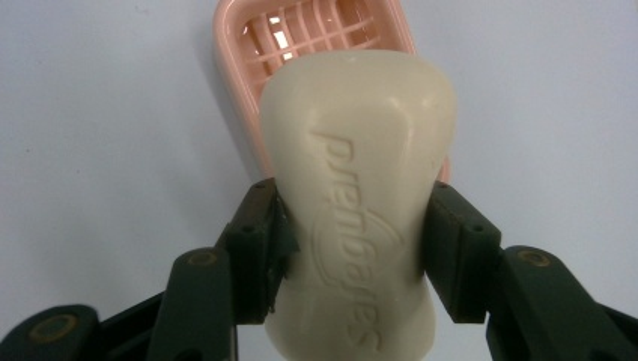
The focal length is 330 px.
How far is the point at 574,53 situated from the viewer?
219 mm

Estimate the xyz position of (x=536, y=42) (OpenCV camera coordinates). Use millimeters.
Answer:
(141, -89, 210)

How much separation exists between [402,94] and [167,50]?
0.127 metres

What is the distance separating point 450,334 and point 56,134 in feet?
0.831

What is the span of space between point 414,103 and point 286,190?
0.122 ft

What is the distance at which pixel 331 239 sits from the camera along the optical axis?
80 millimetres

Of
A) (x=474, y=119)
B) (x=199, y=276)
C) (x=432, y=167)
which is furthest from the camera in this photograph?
(x=474, y=119)

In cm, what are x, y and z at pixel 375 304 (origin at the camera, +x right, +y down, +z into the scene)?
(1.4, 3.1, 8.2)

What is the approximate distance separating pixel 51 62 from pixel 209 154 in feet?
0.249

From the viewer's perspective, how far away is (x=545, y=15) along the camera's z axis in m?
0.209

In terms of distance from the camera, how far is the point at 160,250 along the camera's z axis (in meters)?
0.163

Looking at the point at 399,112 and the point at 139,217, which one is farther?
the point at 139,217

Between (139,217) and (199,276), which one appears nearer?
(199,276)

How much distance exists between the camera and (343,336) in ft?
0.274

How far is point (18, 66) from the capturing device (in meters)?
0.138

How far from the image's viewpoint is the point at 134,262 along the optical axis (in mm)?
161

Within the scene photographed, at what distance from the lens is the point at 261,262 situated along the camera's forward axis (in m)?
0.071
